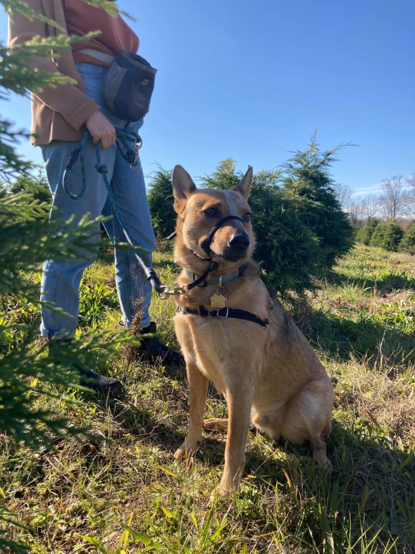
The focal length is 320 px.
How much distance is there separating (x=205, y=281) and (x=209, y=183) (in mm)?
3007

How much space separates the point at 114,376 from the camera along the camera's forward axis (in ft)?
8.30

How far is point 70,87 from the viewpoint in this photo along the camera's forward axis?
2.01 m

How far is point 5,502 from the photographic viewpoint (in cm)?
152

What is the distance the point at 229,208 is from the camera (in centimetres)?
227

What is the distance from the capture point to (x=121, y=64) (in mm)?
2299

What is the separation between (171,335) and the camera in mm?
3318

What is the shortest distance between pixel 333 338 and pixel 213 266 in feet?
8.59

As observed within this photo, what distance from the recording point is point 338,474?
6.28 ft

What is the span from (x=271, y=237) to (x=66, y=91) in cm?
286

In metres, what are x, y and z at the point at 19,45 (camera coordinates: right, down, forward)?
(-0.49, -0.60, 0.83)

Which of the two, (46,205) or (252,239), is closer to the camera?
(46,205)

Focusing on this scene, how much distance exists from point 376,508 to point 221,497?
832 mm

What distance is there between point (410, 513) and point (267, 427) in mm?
887

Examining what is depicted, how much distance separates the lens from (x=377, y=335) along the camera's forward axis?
390 cm

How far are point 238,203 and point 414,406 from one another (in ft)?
6.69

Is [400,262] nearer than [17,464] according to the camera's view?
No

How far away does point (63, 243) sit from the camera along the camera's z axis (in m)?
0.83

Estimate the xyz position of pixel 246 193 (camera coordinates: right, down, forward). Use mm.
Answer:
(332, -702, 2725)

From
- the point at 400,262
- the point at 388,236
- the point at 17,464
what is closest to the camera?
the point at 17,464

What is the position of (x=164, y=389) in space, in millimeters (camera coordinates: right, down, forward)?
(-331, 877, 2506)

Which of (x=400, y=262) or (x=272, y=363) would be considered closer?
(x=272, y=363)

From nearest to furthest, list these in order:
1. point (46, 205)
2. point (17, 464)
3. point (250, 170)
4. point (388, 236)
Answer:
1. point (46, 205)
2. point (17, 464)
3. point (250, 170)
4. point (388, 236)
